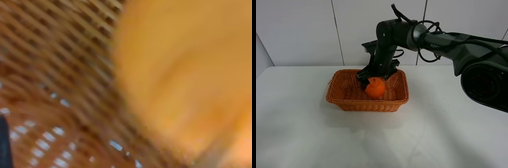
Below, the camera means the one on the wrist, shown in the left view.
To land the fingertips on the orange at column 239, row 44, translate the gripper 2 cm right, 1 cm up and 4 cm forward.
